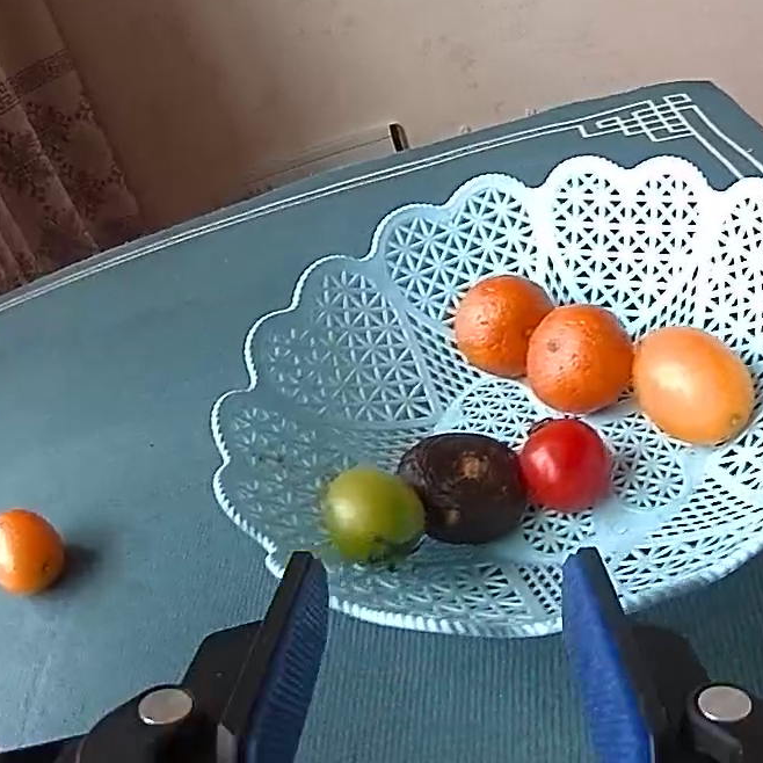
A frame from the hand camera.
the green tomato at pixel (x=370, y=509) how wide
I need it in mm. Answer in a sentence.

A grasp on the green tomato at pixel (x=370, y=509) requires a jaw opening of about 29 millimetres.

the small red tomato at pixel (x=564, y=456) how wide
I need it in mm. Answer in a sentence.

A grasp on the small red tomato at pixel (x=564, y=456) requires a jaw opening of about 28 millimetres.

how far is the small red tomato at pixel (x=564, y=456) from the light blue lattice basket at pixel (x=357, y=368) in real life
I need it in mm. Answer in a sentence.

The 3D distance between the light blue lattice basket at pixel (x=357, y=368) and the small red tomato at pixel (x=564, y=456) comes to 103 millimetres.

Which is nearest the camera out of the big orange at pixel (x=576, y=347) and the light blue lattice basket? Answer in a sentence.

Comparing the big orange at pixel (x=576, y=347) with the light blue lattice basket, the nearer to the camera is the big orange.

Depth of the small red tomato at pixel (x=564, y=456) from the viewer? I need it in mm. Answer in a sentence.

In camera coordinates, the small red tomato at pixel (x=564, y=456) has a depth of 213 millimetres.

